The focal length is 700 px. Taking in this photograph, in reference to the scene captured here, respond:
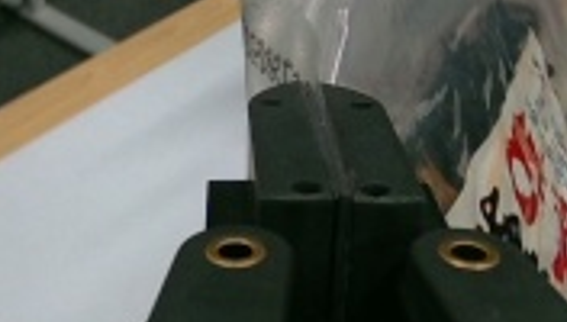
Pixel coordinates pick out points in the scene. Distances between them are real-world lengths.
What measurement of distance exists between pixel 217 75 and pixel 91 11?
4.918 feet

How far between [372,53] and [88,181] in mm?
313

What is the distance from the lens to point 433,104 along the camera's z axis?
0.443ft

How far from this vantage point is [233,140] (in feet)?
1.46

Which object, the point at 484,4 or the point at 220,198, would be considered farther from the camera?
the point at 484,4

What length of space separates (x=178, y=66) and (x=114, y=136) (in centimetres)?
8.9

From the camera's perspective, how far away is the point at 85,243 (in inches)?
14.91

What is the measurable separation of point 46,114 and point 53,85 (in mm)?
39

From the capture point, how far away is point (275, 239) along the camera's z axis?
79mm

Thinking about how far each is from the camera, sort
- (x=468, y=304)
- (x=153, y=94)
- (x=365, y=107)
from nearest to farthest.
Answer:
(x=468, y=304) → (x=365, y=107) → (x=153, y=94)

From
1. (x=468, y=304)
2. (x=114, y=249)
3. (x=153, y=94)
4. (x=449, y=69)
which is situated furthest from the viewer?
(x=153, y=94)

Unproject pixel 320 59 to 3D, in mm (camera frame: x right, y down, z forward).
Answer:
(7, -19, 134)

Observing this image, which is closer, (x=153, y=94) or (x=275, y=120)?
(x=275, y=120)

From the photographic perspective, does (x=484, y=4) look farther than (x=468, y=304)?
Yes

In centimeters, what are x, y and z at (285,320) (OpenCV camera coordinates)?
(0.0, 1.5, 6.7)

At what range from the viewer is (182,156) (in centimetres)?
43.3

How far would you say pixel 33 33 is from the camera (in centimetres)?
184.9

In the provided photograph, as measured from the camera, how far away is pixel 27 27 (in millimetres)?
1877

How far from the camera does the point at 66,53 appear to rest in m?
1.78

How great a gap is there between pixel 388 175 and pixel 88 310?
0.28 m

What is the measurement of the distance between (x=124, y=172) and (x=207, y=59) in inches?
5.19

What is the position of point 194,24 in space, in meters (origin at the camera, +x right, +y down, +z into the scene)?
(-0.073, -0.112, 0.574)

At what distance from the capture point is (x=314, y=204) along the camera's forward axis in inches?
3.36
